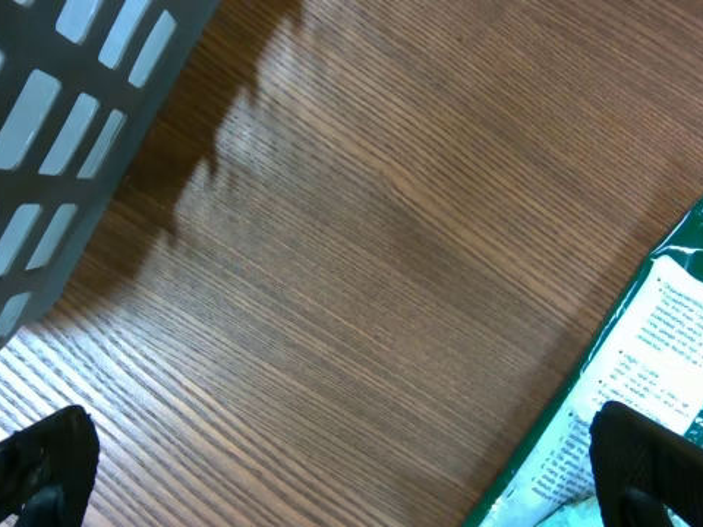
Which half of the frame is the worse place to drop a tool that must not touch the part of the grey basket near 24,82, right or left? left
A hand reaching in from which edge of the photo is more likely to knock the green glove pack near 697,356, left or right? right
